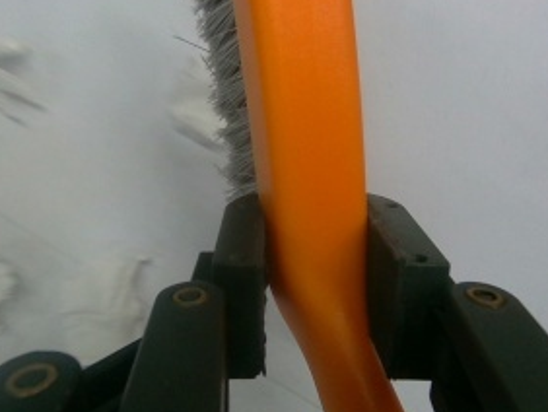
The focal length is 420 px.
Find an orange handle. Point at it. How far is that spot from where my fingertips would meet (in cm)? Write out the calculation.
Where the fingertips would meet: at (306, 238), depth ≈ 11.2 cm
Orange handle: at (292, 6), depth ≈ 8.1 cm
Ahead = object depth - fingertip depth = 8.1 - 11.2 = -3.1 cm
Right of the fingertips ≈ -0.5 cm
Down from the fingertips ≈ -4.7 cm
Straight-line distance = sqrt(ahead^2 + right^2 + down^2) = sqrt((-3.1)^2 + (-0.5)^2 + (-4.7)^2) = 5.7 cm
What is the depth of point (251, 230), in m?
0.089
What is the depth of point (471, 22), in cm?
22.8
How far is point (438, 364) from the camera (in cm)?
7.4
